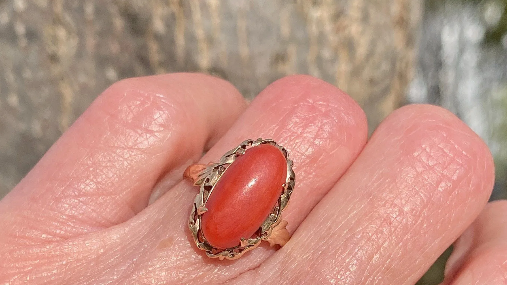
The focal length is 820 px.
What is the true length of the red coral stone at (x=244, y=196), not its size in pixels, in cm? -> 1.8 centimeters
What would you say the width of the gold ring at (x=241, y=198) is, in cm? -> 2.0 centimeters
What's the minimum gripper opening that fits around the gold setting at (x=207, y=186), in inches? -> 0.6 inches
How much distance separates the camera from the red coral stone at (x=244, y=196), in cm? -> 12.4 centimeters
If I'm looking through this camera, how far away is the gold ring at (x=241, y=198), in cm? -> 12.4 centimeters
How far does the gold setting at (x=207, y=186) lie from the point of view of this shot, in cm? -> 12.7 centimeters
